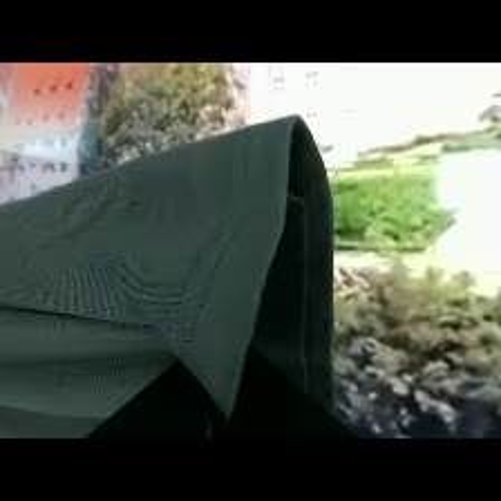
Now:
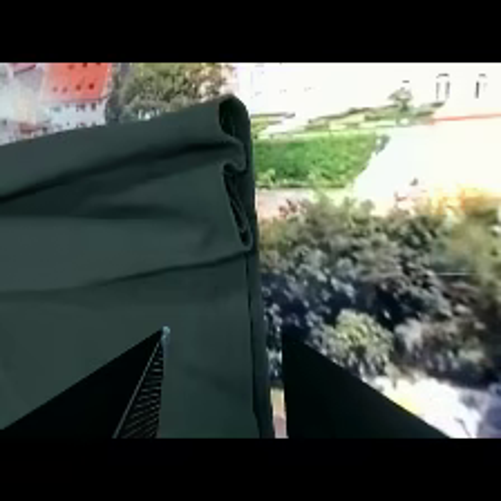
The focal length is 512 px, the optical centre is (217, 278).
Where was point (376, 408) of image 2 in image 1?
on the gripper
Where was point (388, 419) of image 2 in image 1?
on the gripper
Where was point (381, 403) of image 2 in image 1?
on the gripper
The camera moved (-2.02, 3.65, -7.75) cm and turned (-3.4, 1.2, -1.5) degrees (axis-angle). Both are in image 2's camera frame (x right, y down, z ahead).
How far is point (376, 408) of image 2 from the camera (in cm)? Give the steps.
Match in image 1: it moves with the camera, so can't triangulate
Estimated depth ~ 15.4 cm
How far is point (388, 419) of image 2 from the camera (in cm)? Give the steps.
Match in image 1: it moves with the camera, so can't triangulate
Estimated depth ~ 14.7 cm
